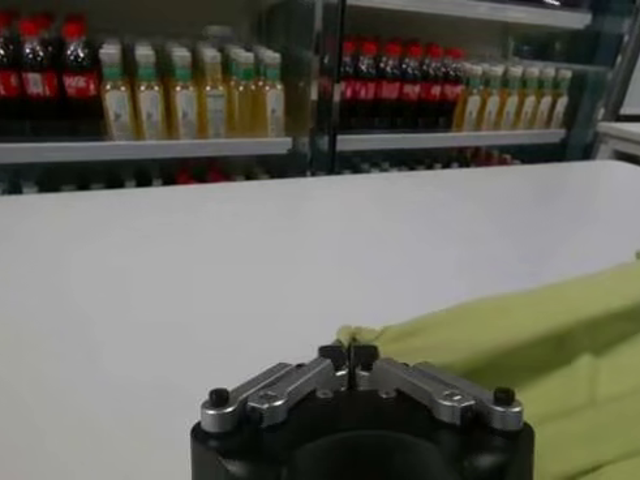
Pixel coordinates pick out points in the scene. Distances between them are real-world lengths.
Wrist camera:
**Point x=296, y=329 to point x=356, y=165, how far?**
about 113.4 centimeters

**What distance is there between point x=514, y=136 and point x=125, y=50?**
about 113.0 centimeters

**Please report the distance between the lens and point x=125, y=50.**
about 96.3 centimeters

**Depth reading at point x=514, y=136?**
about 136.4 centimeters

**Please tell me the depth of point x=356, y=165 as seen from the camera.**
about 140.2 centimeters

